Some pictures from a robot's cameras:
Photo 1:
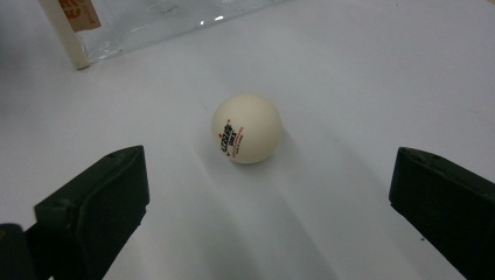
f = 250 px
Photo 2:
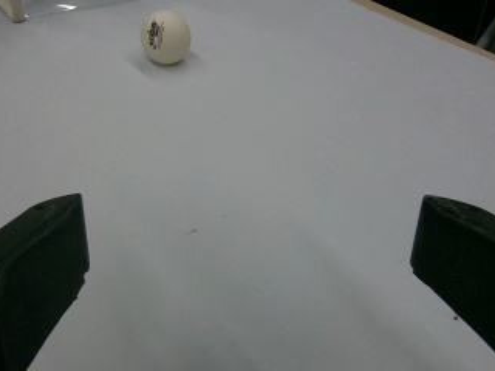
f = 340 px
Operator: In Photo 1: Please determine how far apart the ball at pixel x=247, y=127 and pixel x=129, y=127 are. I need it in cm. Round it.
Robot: 9 centimetres
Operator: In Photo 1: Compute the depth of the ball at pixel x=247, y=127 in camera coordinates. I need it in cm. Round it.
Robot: 13 centimetres
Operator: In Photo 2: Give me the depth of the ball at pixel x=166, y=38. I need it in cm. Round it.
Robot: 25 centimetres
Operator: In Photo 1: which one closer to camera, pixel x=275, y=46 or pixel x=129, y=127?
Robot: Pixel x=129, y=127
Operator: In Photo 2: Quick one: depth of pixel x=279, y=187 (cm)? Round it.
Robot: 20 centimetres
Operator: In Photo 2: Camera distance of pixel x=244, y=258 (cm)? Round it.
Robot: 17 centimetres
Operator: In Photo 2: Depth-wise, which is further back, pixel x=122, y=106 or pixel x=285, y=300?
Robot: Pixel x=122, y=106
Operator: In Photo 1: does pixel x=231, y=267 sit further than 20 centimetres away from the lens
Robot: No
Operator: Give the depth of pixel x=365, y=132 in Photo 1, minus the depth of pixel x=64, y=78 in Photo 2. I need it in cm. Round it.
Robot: -7 centimetres
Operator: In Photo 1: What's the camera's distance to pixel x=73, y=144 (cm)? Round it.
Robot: 16 centimetres
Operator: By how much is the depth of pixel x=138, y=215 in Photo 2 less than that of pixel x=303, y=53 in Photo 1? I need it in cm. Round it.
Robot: 3 centimetres
